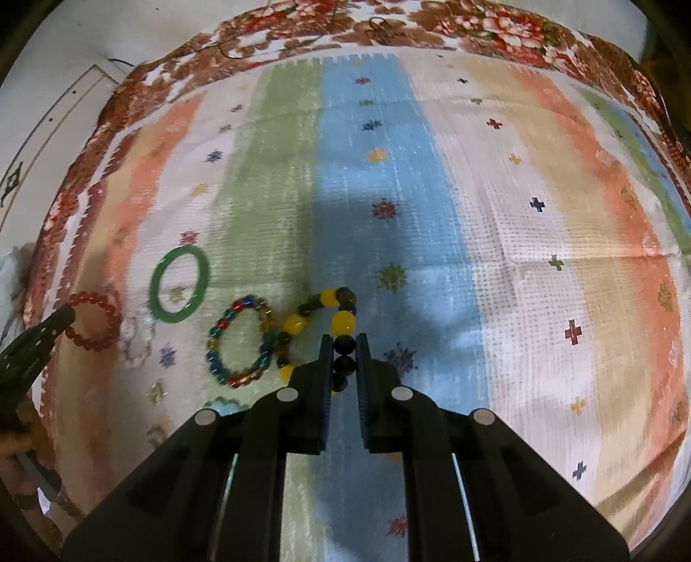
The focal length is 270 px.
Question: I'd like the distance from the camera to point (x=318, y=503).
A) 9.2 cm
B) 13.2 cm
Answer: B

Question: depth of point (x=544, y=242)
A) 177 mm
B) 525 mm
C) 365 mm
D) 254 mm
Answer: A

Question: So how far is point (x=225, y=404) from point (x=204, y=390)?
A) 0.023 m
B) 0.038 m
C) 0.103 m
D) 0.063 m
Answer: A

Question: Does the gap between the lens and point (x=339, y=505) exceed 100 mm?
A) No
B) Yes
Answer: B

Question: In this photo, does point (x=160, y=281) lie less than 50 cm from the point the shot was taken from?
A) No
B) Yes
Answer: B

